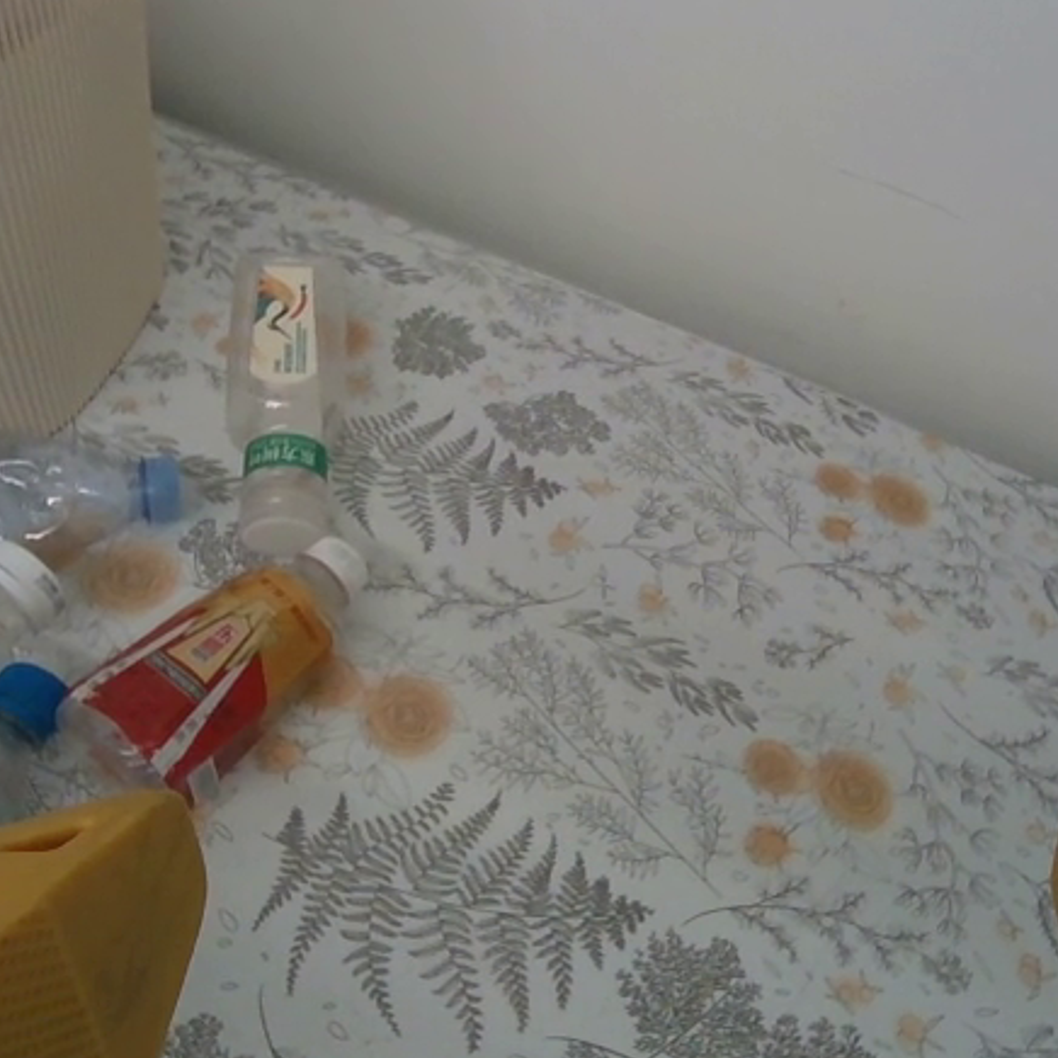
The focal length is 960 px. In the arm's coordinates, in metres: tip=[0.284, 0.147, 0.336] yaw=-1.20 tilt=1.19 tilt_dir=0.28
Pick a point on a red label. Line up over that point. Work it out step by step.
Red label: pixel (209, 663)
Where the gripper would land: below the image
Gap right in the image ≈ -0.109 m
Gap up in the image ≈ 0.157 m
Image right, in the arm's axes = (cos(yaw), sin(yaw)) = (cos(-1.20), sin(-1.20)) = (0.362, -0.932)
Image up, in the arm's axes = (-sin(yaw), cos(yaw)) = (0.932, 0.362)
Move = gap right × image right + gap up × image up = -0.109 × (0.362, -0.932) + 0.157 × (0.932, 0.362) = (0.107, 0.158) m
New position = tip + move = (0.284, 0.147) + (0.107, 0.158) = (0.391, 0.305) m
Distance to move = √(0.107² + 0.158²) = 0.191 m
Lined up before moving (within 0.02 m)? 0.191 ≥ 0.02, so no
